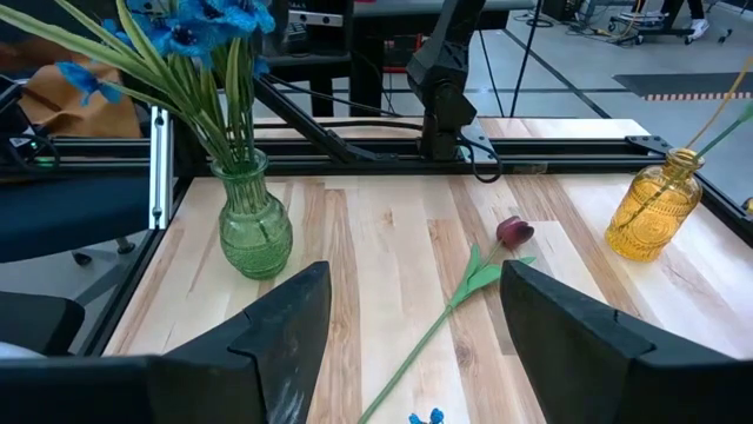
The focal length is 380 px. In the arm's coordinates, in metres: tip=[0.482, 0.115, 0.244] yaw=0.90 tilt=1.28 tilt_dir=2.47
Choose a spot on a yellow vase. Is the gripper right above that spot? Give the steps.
Yellow vase: pixel (662, 198)
Where the gripper would land: below the picture
Error right in the picture ~ 0.294 m
Error up in the picture ~ 0.260 m
Picture right, in the arm's axes = (cos(yaw), sin(yaw)) = (cos(0.90), sin(0.90)) = (0.622, 0.783)
Picture up, in the arm's axes = (-sin(yaw), cos(yaw)) = (-0.783, 0.622)
Move = error right * picture right + error up * picture up = 0.294 * (0.622, 0.783) + 0.260 * (-0.783, 0.622) = (-0.021, 0.392) m
New position = tip + move = (0.482, 0.115) + (-0.021, 0.392) = (0.461, 0.507) m
Distance to move = sqrt((-0.021)**2 + 0.392**2) = 0.393 m
Lined up (within 0.02 m)? 0.393 >= 0.02, so no
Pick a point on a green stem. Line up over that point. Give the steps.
Green stem: pixel (448, 310)
Where the gripper would land: below the picture
Error right in the picture ~ 0.060 m
Error up in the picture ~ 0.174 m
Picture right, in the arm's axes = (cos(yaw), sin(yaw)) = (cos(0.90), sin(0.90)) = (0.622, 0.783)
Picture up, in the arm's axes = (-sin(yaw), cos(yaw)) = (-0.783, 0.622)
Move = error right * picture right + error up * picture up = 0.060 * (0.622, 0.783) + 0.174 * (-0.783, 0.622) = (-0.099, 0.155) m
New position = tip + move = (0.482, 0.115) + (-0.099, 0.155) = (0.383, 0.270) m
Distance to move = sqrt((-0.099)**2 + 0.155**2) = 0.184 m
Lined up already (within 0.02 m)? 0.184 >= 0.02, so no
